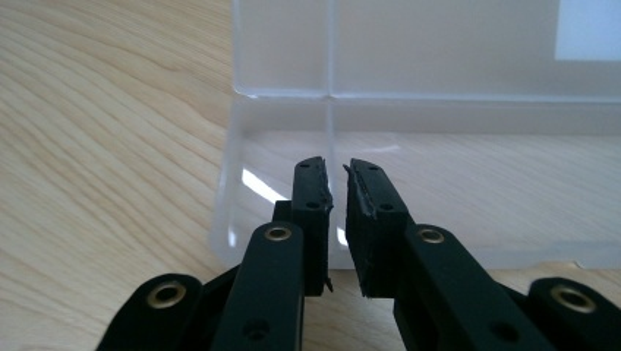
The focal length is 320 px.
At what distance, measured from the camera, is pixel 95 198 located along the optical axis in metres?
0.134

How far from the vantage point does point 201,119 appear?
6.26 inches

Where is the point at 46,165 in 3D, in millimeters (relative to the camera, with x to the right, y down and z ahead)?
(-119, -4, 142)

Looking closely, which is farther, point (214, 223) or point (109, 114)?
point (109, 114)

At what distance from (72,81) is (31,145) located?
0.145ft

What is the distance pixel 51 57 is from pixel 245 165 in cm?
14.1

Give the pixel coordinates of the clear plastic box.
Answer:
(467, 154)

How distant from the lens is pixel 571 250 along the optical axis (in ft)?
0.416

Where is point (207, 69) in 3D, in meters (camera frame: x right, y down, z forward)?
(-0.058, -0.060, 0.179)

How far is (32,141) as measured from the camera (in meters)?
0.149

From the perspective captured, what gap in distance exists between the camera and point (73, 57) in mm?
182

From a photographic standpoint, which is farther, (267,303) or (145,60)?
(145,60)

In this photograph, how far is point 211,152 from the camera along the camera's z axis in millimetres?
148

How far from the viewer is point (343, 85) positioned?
16.1cm

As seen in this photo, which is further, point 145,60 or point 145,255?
point 145,60

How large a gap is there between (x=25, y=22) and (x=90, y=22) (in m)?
0.038

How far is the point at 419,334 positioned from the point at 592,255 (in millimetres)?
107

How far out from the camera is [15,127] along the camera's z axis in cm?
15.3
